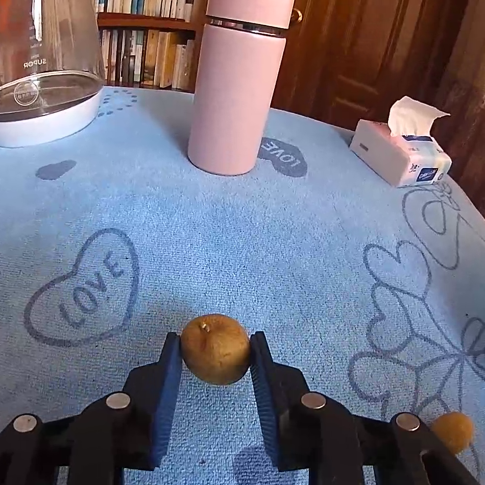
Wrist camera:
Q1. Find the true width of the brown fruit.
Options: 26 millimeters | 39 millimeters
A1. 26 millimeters

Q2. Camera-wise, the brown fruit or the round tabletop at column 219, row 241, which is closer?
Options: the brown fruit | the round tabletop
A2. the brown fruit

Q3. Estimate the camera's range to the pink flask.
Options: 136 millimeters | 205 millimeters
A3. 205 millimeters

